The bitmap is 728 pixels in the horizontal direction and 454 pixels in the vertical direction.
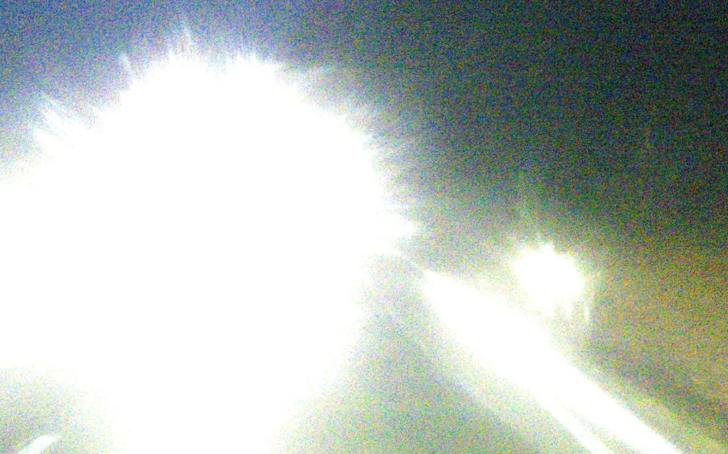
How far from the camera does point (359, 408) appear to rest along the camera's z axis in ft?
50.7

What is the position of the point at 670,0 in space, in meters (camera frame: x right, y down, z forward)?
(6.26, -4.61, 42.47)

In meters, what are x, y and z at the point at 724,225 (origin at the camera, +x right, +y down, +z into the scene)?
(4.82, -0.02, 27.75)

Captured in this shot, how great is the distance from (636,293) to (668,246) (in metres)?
2.33

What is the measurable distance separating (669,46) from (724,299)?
70.8 ft

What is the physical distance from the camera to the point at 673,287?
2490cm

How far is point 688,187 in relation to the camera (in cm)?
3561

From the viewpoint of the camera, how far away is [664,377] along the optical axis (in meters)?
17.5

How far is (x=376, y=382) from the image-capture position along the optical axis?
1771 centimetres

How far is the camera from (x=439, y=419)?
1477cm

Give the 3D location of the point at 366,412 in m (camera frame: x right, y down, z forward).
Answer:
(0.02, 1.34, 15.10)

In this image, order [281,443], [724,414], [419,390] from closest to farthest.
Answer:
[281,443] < [724,414] < [419,390]

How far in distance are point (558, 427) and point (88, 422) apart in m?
3.20

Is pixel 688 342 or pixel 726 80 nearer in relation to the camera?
pixel 688 342

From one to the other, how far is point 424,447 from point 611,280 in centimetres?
1589

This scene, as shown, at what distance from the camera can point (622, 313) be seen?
2504 centimetres

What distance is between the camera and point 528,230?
2625 centimetres

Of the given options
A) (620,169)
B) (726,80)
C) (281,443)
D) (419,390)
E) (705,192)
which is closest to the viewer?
(281,443)

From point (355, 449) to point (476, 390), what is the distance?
4615 millimetres

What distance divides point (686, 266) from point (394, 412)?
1123cm

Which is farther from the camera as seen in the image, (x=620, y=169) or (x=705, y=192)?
(x=620, y=169)

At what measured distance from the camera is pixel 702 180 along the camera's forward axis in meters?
35.6

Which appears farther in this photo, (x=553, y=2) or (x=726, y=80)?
(x=553, y=2)
